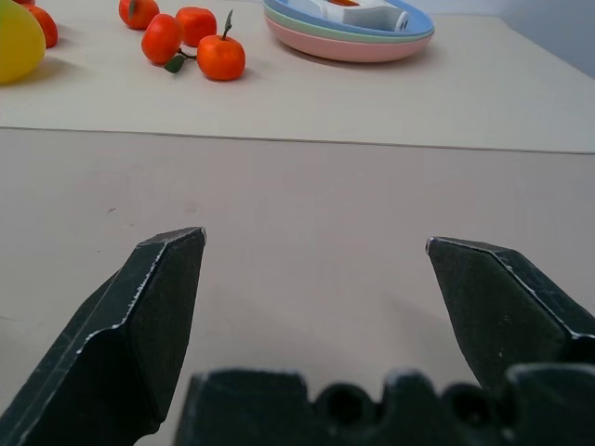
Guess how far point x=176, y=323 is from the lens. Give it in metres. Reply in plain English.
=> Point x=176, y=323 lies at roughly 0.075 m from the camera.
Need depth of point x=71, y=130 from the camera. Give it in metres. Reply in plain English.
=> Point x=71, y=130 is at a depth of 0.241 m.
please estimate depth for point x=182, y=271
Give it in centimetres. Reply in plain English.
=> From where the picture was taken, point x=182, y=271 is about 8.0 cm away.
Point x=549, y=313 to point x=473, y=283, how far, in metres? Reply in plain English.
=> The 3D distance between point x=549, y=313 and point x=473, y=283 comes to 0.020 m.
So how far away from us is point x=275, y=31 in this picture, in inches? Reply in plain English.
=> The range from the camera to point x=275, y=31 is 14.7 in.
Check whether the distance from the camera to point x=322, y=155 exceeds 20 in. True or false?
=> false
